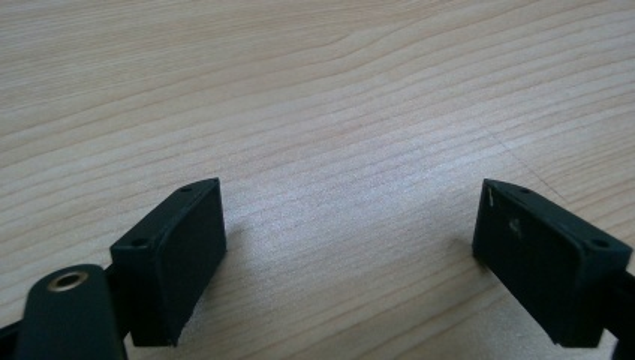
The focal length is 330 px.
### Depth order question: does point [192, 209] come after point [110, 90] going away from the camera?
no

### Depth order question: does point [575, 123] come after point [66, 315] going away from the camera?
yes

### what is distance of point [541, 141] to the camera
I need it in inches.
5.0 in

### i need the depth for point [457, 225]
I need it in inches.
4.3 in

